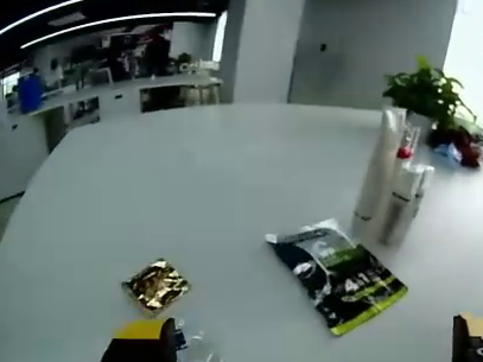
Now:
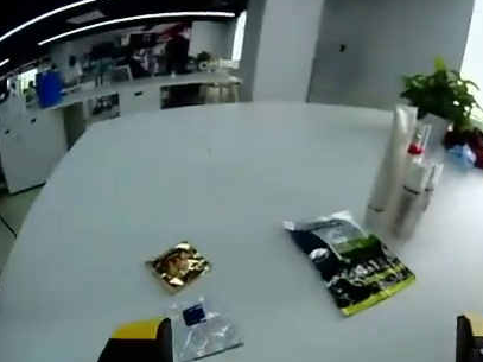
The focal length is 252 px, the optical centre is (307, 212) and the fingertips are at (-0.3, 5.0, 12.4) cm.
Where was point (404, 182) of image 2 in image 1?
[393, 188]
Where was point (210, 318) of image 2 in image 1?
[191, 344]
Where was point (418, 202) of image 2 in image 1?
[408, 209]
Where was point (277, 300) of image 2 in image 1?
[261, 322]
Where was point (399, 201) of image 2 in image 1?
[388, 208]
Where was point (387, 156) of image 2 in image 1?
[375, 161]
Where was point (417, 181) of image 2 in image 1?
[407, 187]
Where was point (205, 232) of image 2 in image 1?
[185, 247]
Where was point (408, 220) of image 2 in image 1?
[398, 228]
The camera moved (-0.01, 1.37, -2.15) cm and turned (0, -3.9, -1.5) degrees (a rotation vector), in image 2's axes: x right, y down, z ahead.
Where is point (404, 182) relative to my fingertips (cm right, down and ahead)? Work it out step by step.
Match in image 1: (393, 188)
Lens distortion: small
Corrected for the turn = (393, 188) rotated by (0, 3.9, 1.5) degrees = (413, 190)
Disparity in x = 413 - 404 = 9 px, too small to triangulate
Depth by eye: about 32.4 cm
Right of the camera: about 13.2 cm
Down from the camera: about -4.2 cm
From the fingertips = (right, down, depth) - fingertips = (13.2, -4.2, 32.4) - (-0.3, 5.0, 12.4) = (13.5, -9.2, 20.0) cm
Is that point where the fingertips would close? no
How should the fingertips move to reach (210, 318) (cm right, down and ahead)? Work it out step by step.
Match in image 1: (191, 344)
Lens distortion: too large to triangulate
Depth by eye: about 21.3 cm
Right of the camera: about -9.3 cm
Down from the camera: about 10.2 cm
From the fingertips = (right, down, depth) - fingertips = (-9.3, 10.2, 21.3) - (-0.3, 5.0, 12.4) = (-9.0, 5.2, 8.9) cm
Is that point where the fingertips would close? no
